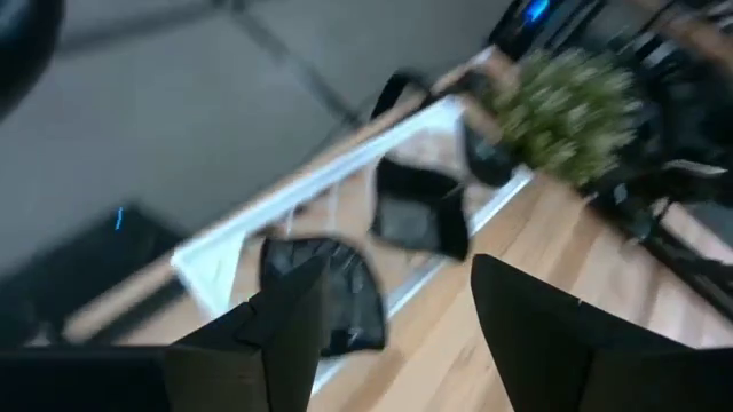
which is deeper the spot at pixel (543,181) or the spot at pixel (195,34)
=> the spot at pixel (195,34)
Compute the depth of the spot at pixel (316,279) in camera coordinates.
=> 0.3 ft
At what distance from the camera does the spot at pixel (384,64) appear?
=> 6.7 ft
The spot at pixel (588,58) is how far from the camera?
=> 1.6 ft
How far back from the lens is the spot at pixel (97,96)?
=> 4.6 ft
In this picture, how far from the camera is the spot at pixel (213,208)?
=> 4.4 ft
